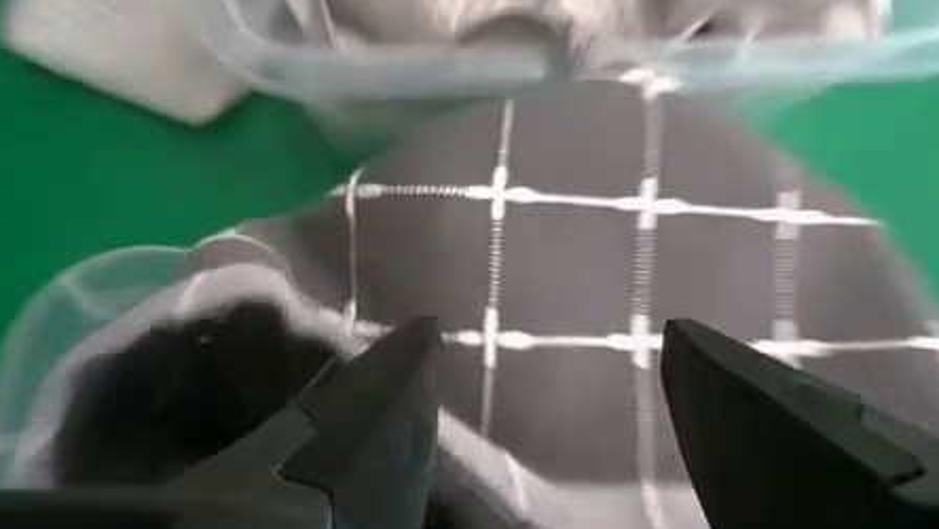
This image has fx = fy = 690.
> Forward distance along the gripper's axis, fingertips to the white grid @ (658, 288)?
about 6.1cm
> left or right to line up w/ the white grid @ (658, 288)?
right
